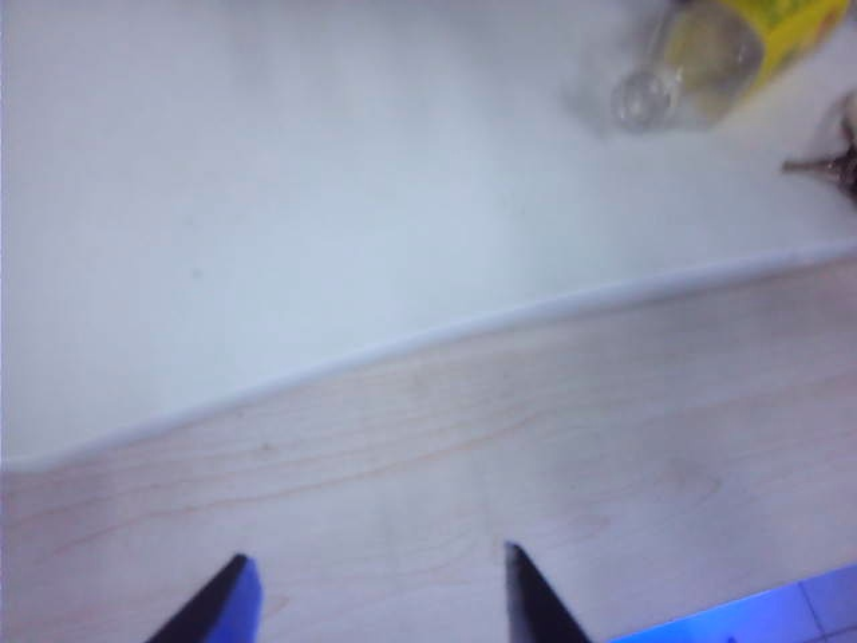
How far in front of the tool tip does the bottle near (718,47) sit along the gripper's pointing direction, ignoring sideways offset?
About 290mm.
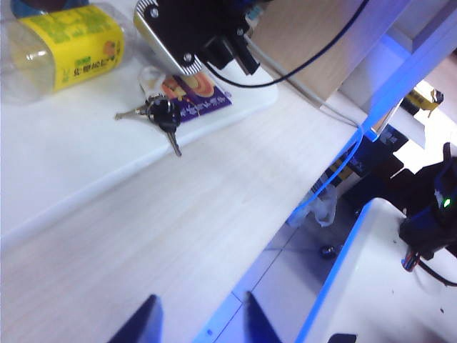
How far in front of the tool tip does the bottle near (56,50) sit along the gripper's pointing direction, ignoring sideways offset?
About 227mm.
